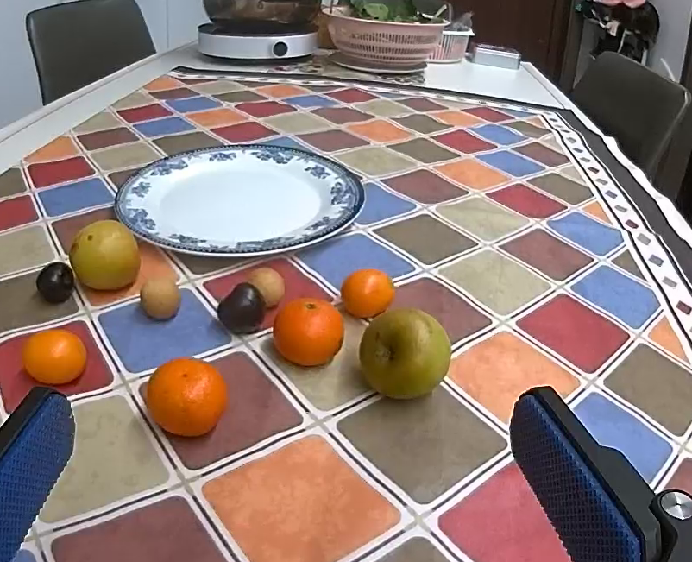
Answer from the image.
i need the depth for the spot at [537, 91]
94.9 centimetres
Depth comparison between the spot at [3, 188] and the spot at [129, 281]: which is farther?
the spot at [3, 188]
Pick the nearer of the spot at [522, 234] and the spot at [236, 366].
the spot at [236, 366]
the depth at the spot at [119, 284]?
32.7 centimetres
